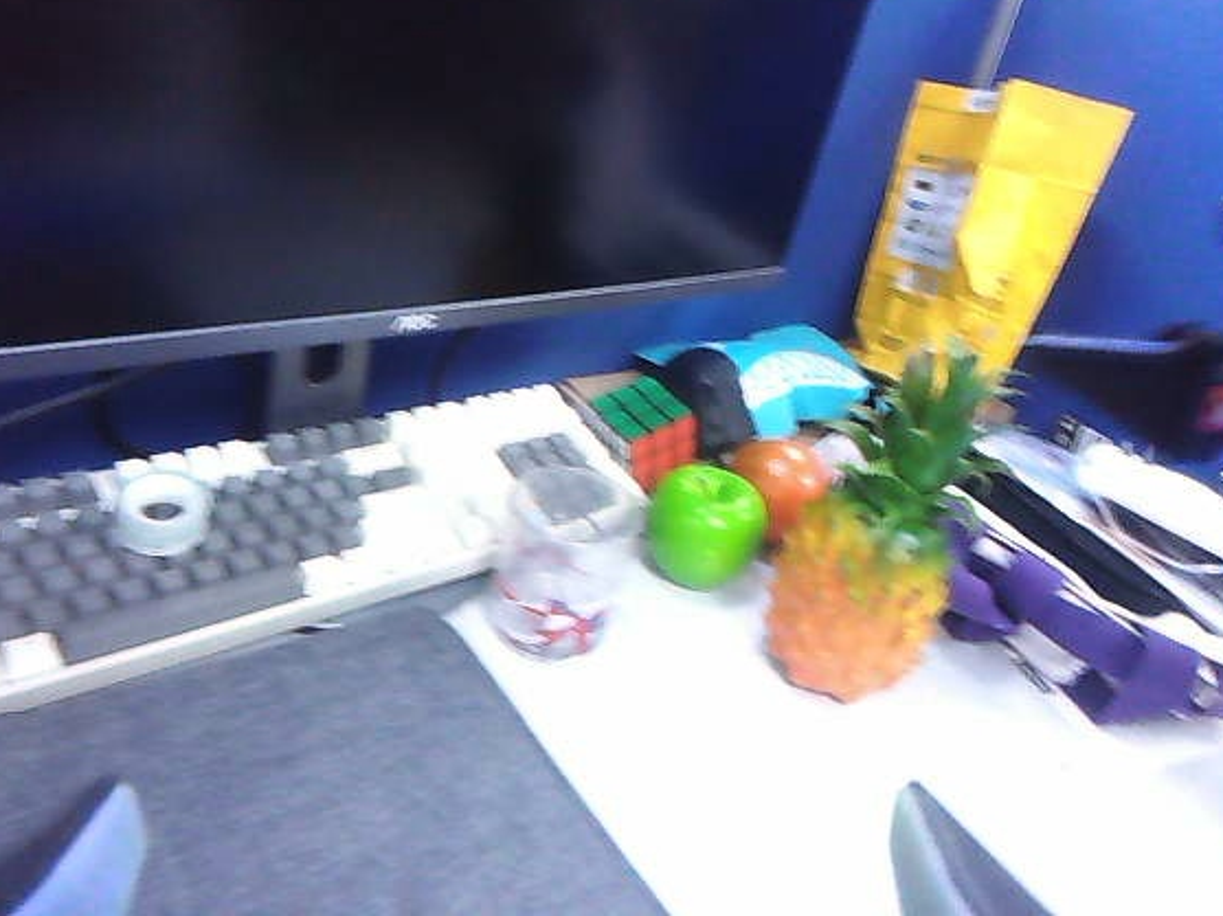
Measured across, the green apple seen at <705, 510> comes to 0.074 metres.
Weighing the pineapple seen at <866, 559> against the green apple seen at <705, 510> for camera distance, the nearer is the pineapple.
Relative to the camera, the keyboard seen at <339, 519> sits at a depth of 0.585 metres.
